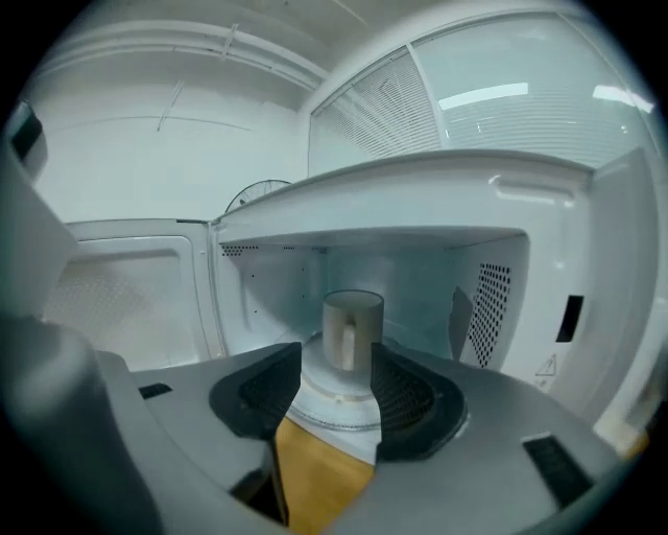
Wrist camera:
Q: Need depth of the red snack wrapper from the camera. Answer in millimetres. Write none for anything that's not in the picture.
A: none
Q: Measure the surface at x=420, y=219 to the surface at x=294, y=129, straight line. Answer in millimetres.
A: About 2001 mm.
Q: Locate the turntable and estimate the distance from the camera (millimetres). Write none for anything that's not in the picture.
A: x=336, y=411, 130 mm
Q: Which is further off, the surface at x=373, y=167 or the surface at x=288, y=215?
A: The surface at x=288, y=215.
